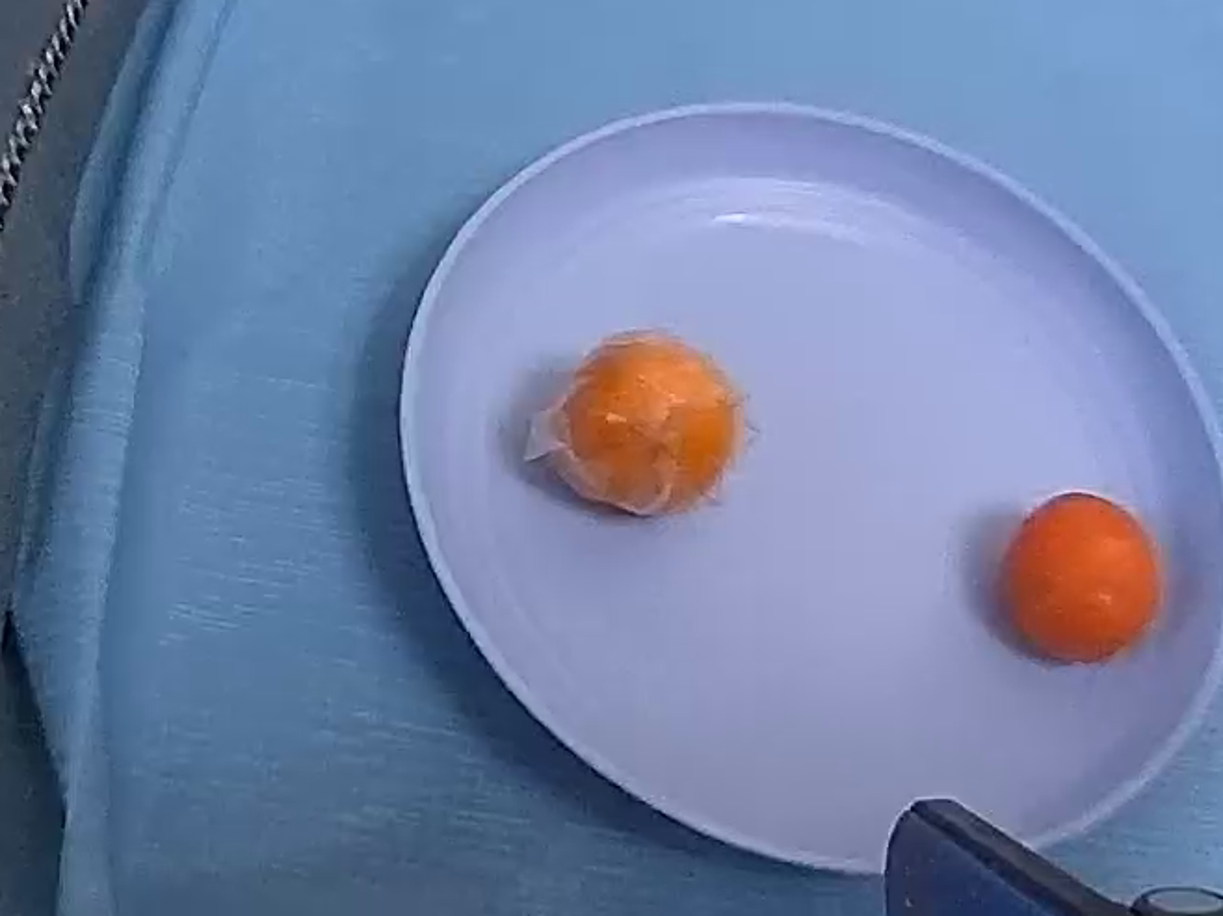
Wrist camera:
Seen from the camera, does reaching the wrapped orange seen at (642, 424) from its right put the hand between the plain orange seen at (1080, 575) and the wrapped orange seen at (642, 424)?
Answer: Yes.
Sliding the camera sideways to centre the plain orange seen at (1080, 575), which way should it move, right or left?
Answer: Right.
